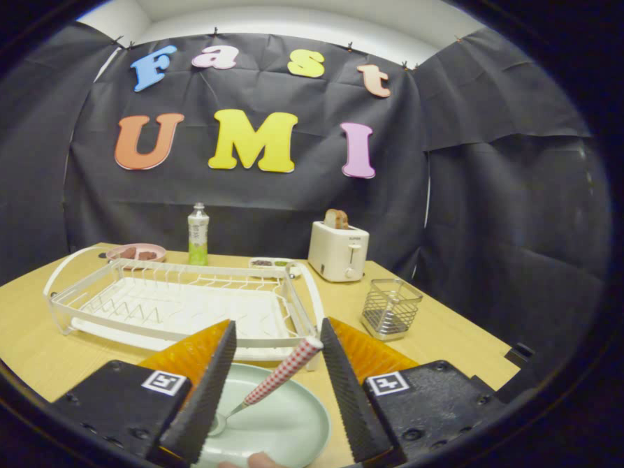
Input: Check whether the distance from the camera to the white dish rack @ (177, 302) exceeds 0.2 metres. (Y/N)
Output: Y
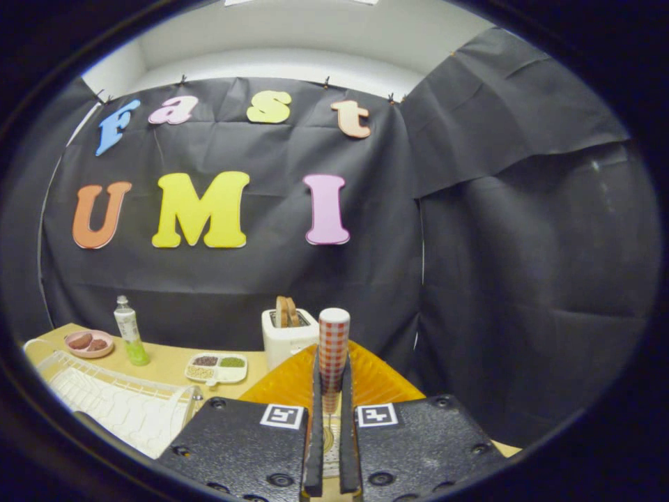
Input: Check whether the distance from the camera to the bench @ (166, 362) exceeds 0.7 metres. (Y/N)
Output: N
